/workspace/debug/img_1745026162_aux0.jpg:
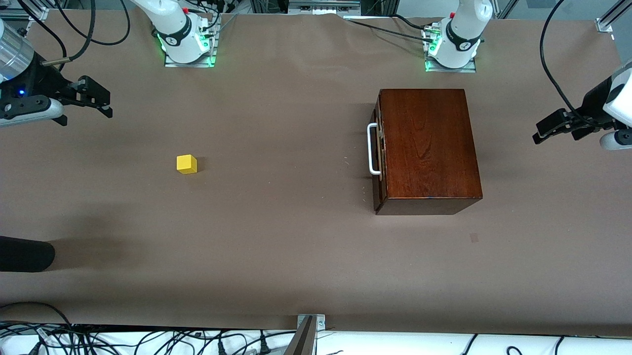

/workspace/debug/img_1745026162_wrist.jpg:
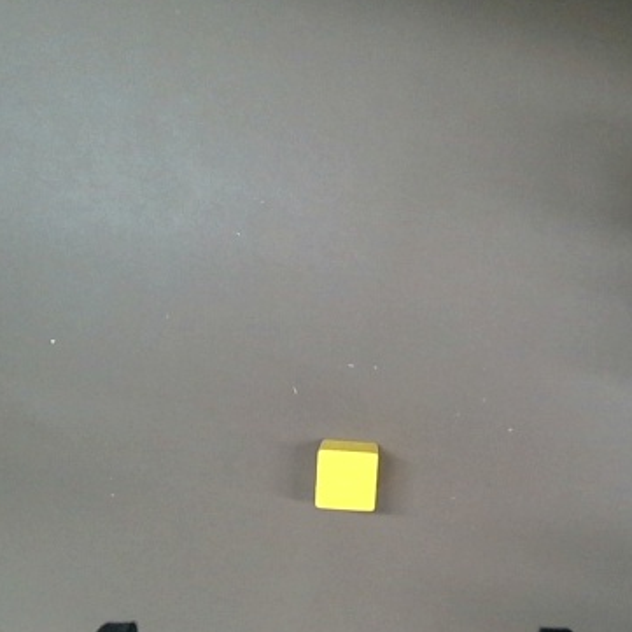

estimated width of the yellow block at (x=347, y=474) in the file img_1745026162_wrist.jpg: 52 millimetres.
